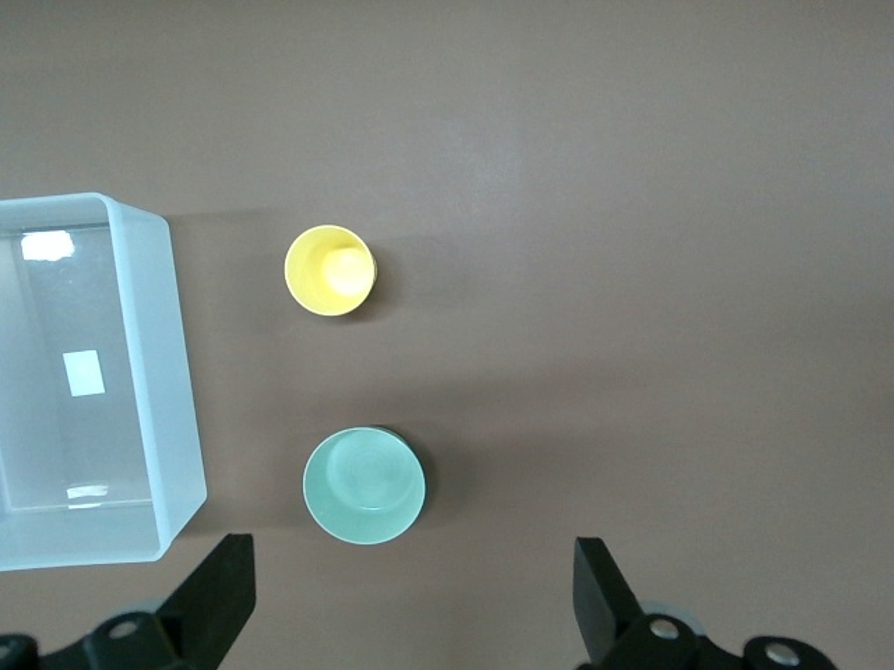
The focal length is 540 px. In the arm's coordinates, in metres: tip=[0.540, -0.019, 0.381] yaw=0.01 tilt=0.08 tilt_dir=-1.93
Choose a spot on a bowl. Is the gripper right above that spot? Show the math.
Bowl: pixel (363, 486)
Spot straight below the gripper: (452, 339)
Offset right in the image ≈ -0.100 m
Offset up in the image ≈ -0.159 m
Image right, in the arm's axes = (cos(yaw), sin(yaw)) = (cos(0.01), sin(0.01)) = (1.000, 0.010)
Image up, in the arm's axes = (-sin(yaw), cos(yaw)) = (-0.010, 1.000)
Move = offset right × image right + offset up × image up = -0.100 × (1.000, 0.010) + (-0.159) × (-0.010, 1.000) = (-0.098, -0.160) m
Goal = tip + move = (0.540, -0.019) + (-0.098, -0.160) = (0.442, -0.179) m
Length of the move = √((-0.098)² + (-0.160)²) = 0.188 m
Lined up (within 0.02 m)? 0.188 ≥ 0.02, so no
